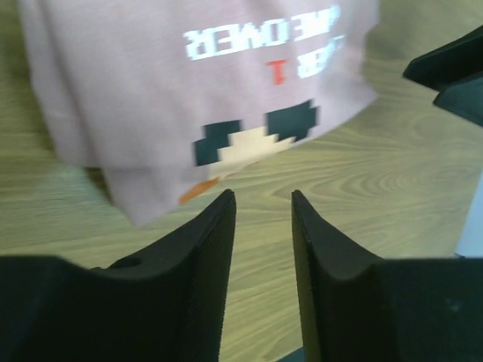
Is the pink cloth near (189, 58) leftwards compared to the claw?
Yes.
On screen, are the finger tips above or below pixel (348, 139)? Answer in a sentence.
In the photo, the finger tips are below pixel (348, 139).
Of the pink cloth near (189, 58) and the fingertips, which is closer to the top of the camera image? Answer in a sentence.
The pink cloth near (189, 58) is nearer the top of the camera image than the fingertips.
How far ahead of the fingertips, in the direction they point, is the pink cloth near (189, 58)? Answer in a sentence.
The fingertips would come level with the pink cloth near (189, 58) after a forward move of 54 millimeters.
